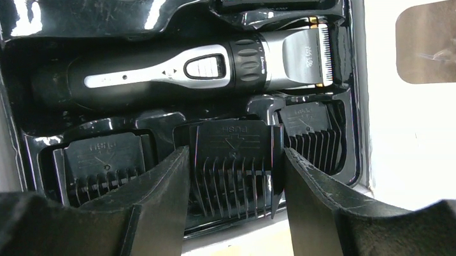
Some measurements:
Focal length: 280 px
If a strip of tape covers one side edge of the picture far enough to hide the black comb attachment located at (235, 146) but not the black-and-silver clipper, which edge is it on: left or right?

right

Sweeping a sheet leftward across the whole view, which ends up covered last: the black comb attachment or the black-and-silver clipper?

the black-and-silver clipper

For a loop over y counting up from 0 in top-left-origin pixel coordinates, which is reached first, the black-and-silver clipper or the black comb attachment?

the black-and-silver clipper

